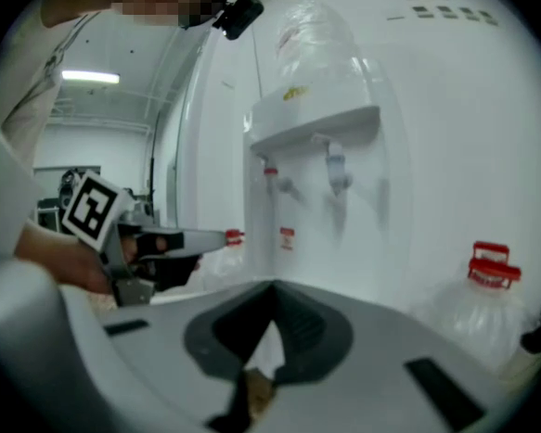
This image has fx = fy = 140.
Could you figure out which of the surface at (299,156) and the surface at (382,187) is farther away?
Looking at the surface at (299,156) and the surface at (382,187), the one further back is the surface at (299,156).
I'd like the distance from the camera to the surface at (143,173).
In this image, the depth of the surface at (143,173) is roughly 289.0 centimeters.
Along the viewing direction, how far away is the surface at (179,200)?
From where the picture was taken, the surface at (179,200) is about 57.8 centimeters away.
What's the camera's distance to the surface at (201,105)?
The surface at (201,105) sits 58.9 centimeters from the camera.
